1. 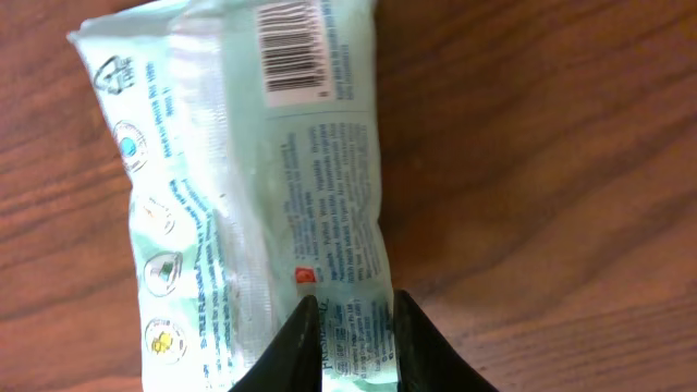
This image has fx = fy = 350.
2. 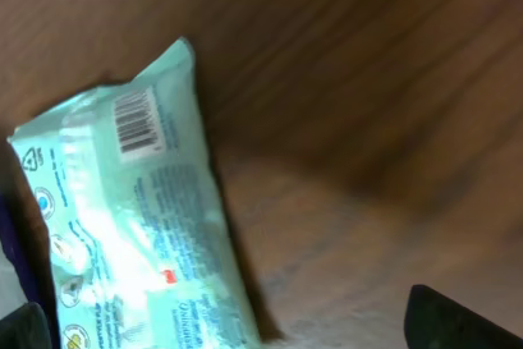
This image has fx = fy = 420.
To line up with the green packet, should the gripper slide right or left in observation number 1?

left

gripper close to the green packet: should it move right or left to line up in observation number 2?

left

